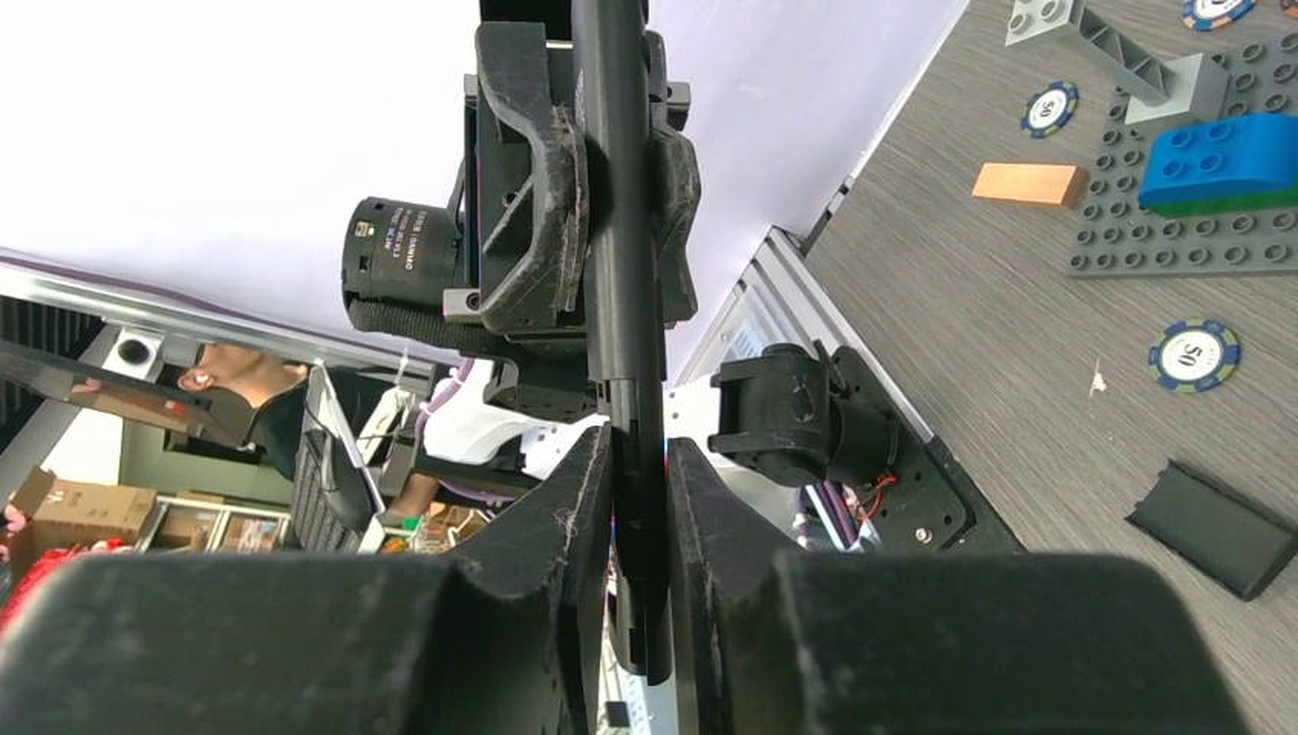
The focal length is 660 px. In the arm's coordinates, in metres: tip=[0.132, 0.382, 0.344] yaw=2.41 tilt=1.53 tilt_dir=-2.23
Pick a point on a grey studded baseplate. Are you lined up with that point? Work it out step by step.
Grey studded baseplate: pixel (1133, 244)
Where the gripper would land if lowered vertically: right of the image
Offset right in the image ~ 0.016 m, after correcting for the viewing angle (in raw pixels, the point is left of the landing spot)
Offset up in the image ~ 0.204 m
Image right, in the arm's axes = (cos(yaw), sin(yaw)) = (cos(2.41), sin(2.41)) = (-0.744, 0.668)
Image up, in the arm's axes = (-sin(yaw), cos(yaw)) = (-0.668, -0.744)
Move = offset right * image right + offset up * image up = 0.016 * (-0.744, 0.668) + 0.204 * (-0.668, -0.744) = (-0.148, -0.141) m
New position = tip + move = (0.132, 0.382) + (-0.148, -0.141) = (-0.016, 0.241) m
Distance to move = sqrt((-0.148)**2 + (-0.141)**2) = 0.204 m
Lined up (within 0.02 m)? 0.204 >= 0.02, so no
